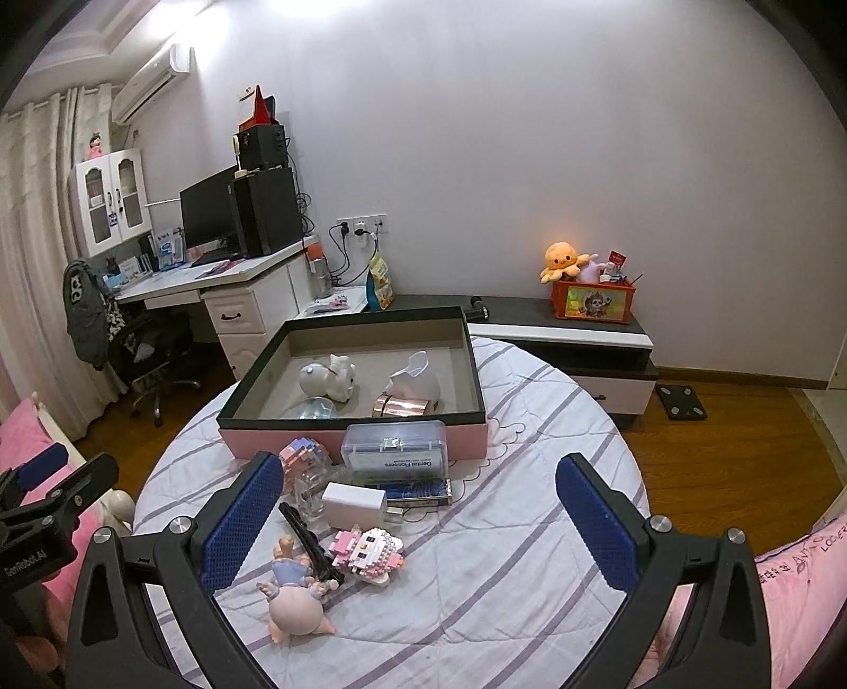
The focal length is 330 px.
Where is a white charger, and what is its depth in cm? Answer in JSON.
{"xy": [348, 505], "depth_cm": 23.6}
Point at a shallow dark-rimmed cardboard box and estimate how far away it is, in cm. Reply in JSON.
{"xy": [248, 426], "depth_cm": 29.8}
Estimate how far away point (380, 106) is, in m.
1.07
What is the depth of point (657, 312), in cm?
124.6
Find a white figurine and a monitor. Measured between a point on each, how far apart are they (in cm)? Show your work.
White figurine: at (318, 381), depth ≈ 37.4 cm
Monitor: at (207, 213), depth ≈ 132.9 cm
Gap across the image ≈ 128.0 cm
Depth gap = 132.9 - 37.4 = 95.5 cm
Distance = sqrt(gap across the image^2 + depth gap^2) = sqrt(128.0^2 + 95.5^2) = 159.7 cm
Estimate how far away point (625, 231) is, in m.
1.11
